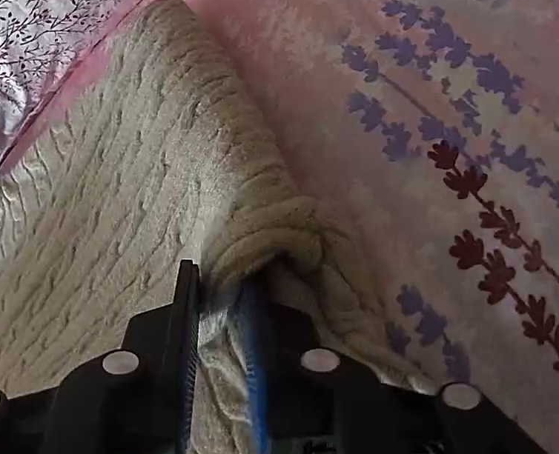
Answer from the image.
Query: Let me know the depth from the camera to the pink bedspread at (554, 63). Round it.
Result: Looks like 11 cm.
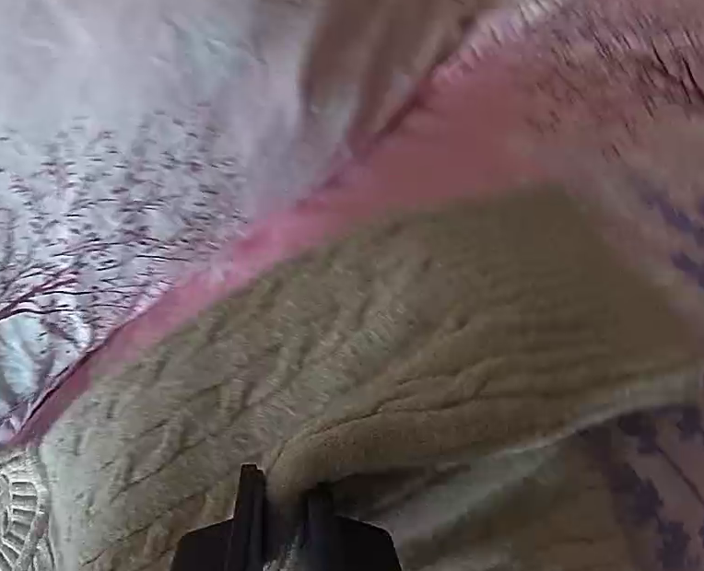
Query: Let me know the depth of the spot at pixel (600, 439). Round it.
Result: Looks like 14 cm.
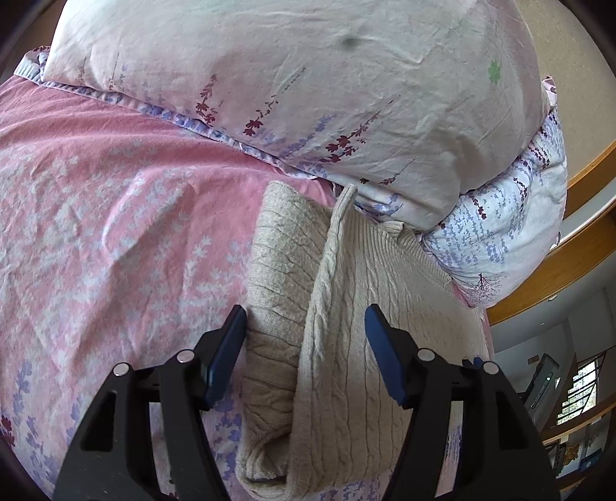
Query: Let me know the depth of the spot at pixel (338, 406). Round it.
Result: Looks like 11 cm.
